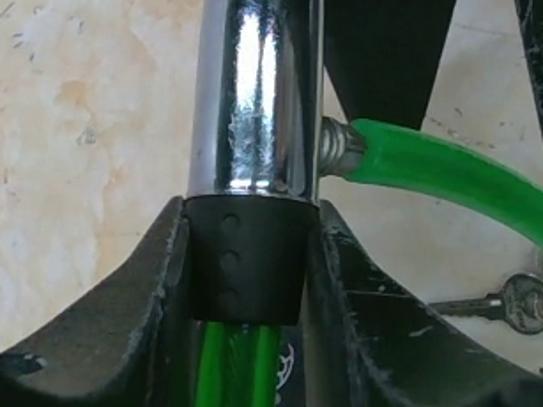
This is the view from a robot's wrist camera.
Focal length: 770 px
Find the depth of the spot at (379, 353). Around 3.2 in.
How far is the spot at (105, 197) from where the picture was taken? Around 13.6 in.
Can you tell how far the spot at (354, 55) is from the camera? Around 6.9 in.
